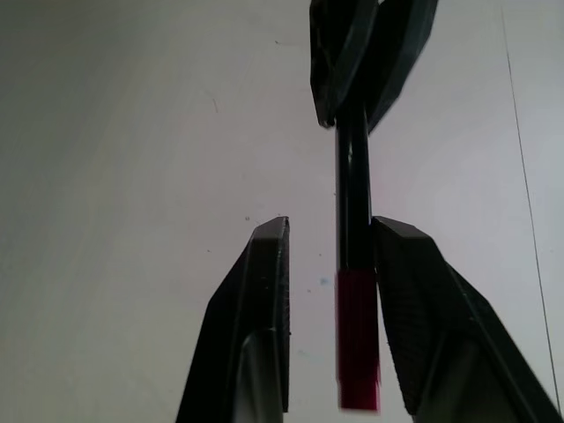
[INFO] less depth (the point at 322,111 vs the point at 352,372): the point at 352,372
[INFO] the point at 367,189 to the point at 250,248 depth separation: 0.02 m
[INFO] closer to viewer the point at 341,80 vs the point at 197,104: the point at 341,80
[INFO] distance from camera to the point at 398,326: 0.08 m
